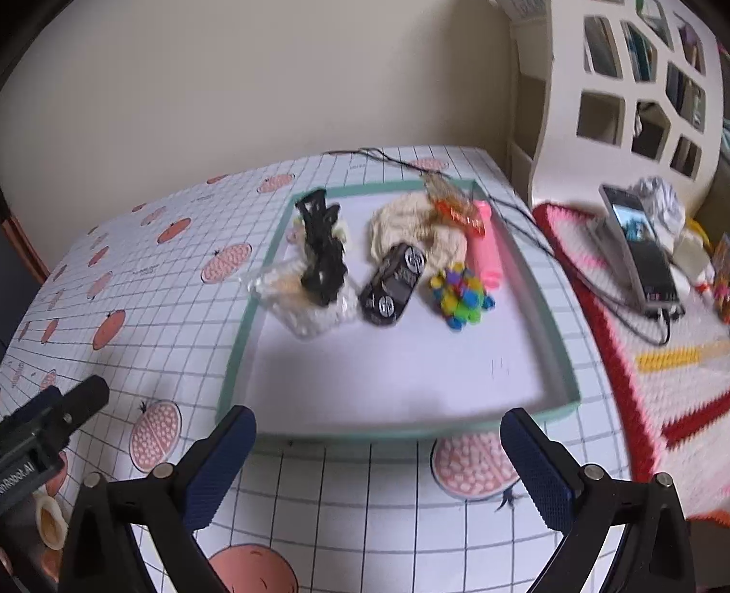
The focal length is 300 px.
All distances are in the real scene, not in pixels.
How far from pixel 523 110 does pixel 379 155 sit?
1.052 feet

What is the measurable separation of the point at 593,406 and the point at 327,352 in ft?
0.671

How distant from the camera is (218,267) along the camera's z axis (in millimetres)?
322

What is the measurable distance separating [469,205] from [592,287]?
0.148m

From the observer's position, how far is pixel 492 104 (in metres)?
0.470

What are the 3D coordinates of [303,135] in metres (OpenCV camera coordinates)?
(-0.137, -0.358, 0.574)

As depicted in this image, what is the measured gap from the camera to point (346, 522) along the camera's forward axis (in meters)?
0.136

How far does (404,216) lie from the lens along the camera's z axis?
0.255 metres

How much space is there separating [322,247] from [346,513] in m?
0.178

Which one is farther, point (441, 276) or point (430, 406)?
point (441, 276)

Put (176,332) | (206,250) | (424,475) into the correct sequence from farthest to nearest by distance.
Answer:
(206,250) → (176,332) → (424,475)

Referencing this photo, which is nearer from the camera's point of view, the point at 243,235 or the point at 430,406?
the point at 430,406

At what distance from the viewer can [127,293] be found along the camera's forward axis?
13.10 inches

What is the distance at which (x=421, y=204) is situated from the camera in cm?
25.9

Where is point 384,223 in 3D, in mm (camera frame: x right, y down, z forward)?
(17, -63, 252)

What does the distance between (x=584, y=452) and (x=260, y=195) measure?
519 millimetres

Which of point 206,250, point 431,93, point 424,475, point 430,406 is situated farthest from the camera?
point 431,93

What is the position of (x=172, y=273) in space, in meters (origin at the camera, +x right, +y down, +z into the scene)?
(-0.258, -0.036, 0.336)

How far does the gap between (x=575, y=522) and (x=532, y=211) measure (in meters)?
0.365

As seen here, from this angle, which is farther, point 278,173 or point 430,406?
point 278,173

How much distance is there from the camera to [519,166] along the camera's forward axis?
1.559 ft

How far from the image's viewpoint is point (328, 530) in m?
0.133

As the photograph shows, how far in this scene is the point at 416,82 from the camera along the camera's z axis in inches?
18.42
